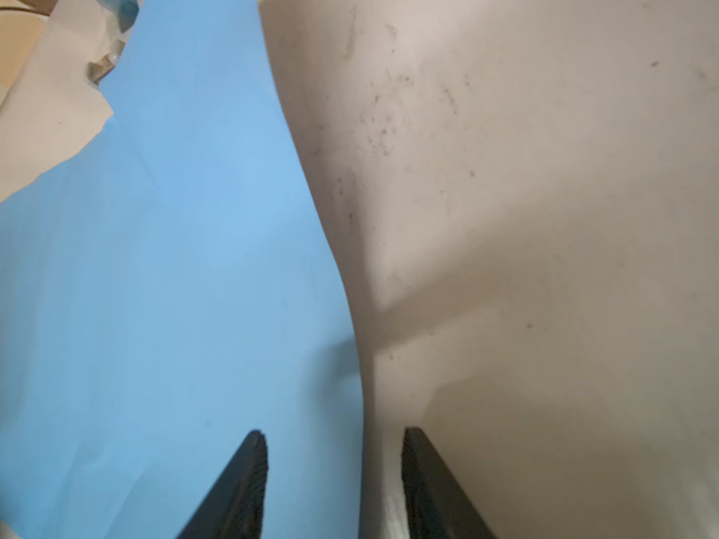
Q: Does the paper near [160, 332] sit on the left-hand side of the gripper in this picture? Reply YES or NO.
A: YES.
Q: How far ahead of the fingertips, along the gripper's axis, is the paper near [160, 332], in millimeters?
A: 69
